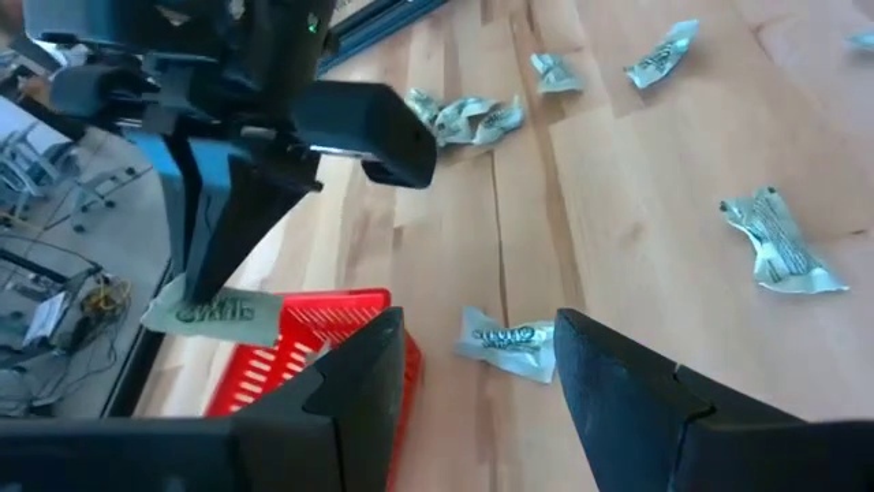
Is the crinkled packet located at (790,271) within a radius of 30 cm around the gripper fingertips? Yep.
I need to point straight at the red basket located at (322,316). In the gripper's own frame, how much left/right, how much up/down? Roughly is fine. Left: 8 cm; down: 8 cm.
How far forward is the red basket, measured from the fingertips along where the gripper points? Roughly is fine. 15 cm.
